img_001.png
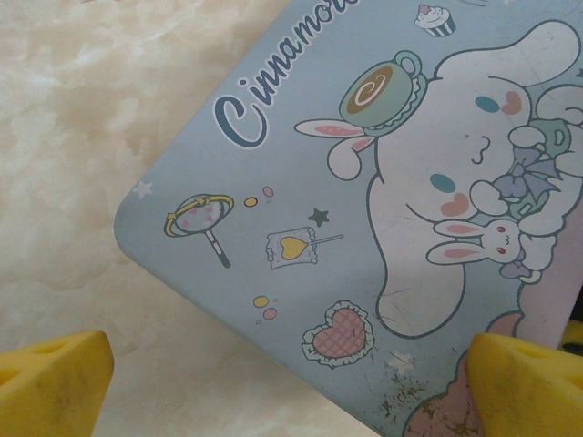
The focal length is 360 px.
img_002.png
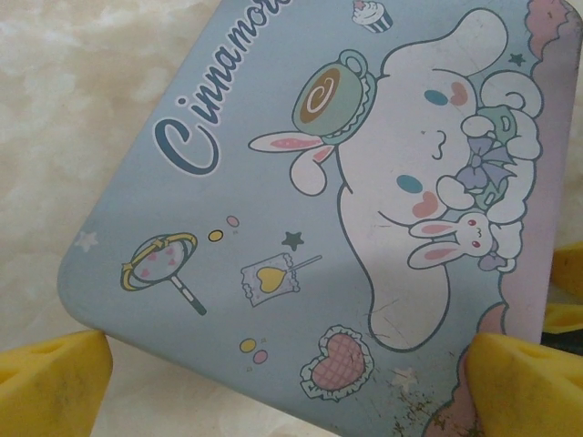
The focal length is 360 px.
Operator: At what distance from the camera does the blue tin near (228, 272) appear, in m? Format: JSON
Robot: {"answer_m": 0.100}
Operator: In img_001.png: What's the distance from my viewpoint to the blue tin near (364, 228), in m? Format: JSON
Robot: {"answer_m": 0.104}
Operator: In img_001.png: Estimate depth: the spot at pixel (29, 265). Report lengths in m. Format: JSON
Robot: {"answer_m": 0.186}
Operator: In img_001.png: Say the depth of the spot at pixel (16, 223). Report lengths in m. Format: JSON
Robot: {"answer_m": 0.194}
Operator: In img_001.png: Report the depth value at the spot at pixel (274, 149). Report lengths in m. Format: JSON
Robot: {"answer_m": 0.112}
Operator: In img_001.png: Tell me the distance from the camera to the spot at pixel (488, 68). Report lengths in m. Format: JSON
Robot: {"answer_m": 0.121}
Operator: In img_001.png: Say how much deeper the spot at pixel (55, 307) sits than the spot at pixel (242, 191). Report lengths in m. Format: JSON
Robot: {"answer_m": 0.069}
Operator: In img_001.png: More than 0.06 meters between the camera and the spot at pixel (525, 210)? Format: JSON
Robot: {"answer": true}
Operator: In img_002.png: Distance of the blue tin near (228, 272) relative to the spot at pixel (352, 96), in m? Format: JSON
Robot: {"answer_m": 0.071}
